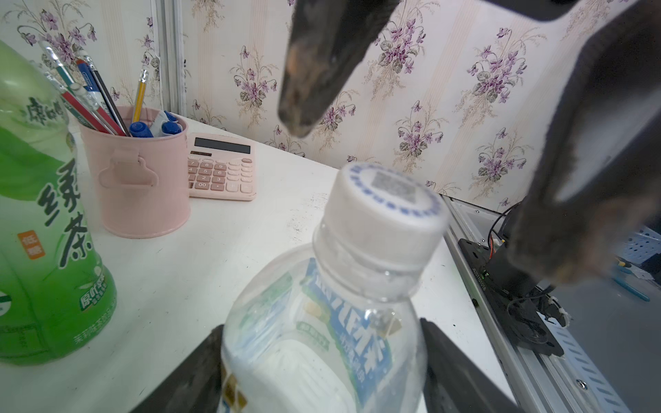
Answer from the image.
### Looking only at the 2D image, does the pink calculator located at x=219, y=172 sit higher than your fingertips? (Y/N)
Y

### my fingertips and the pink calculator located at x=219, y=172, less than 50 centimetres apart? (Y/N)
Y

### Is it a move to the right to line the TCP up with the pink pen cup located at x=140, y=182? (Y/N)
N

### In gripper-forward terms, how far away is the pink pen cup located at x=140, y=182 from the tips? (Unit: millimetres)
approximately 157 millimetres

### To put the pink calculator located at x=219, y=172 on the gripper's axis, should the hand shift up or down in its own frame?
down

